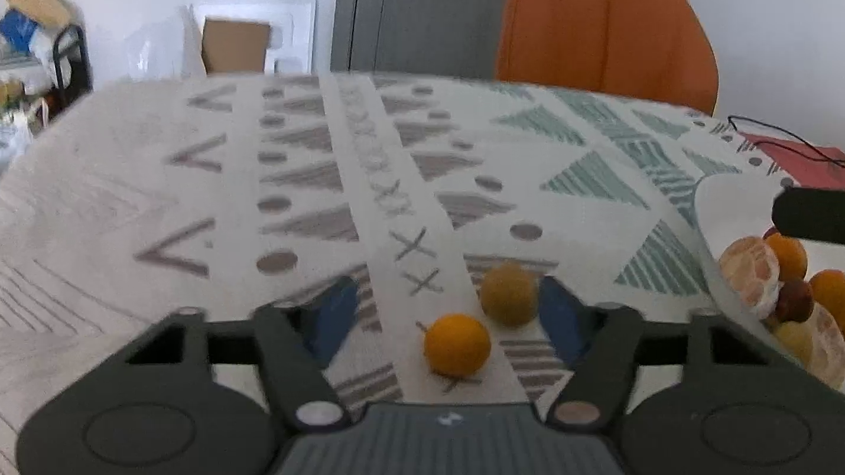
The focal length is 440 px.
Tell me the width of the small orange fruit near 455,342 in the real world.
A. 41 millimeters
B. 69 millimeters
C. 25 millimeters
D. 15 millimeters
C.
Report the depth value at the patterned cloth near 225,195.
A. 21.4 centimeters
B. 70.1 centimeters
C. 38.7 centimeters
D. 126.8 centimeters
A.
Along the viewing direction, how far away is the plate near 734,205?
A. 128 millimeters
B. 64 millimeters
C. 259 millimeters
C.
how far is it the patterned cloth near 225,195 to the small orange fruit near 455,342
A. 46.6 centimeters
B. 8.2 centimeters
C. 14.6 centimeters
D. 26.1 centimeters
C.
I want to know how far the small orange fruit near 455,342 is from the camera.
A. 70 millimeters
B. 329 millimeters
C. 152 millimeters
C.
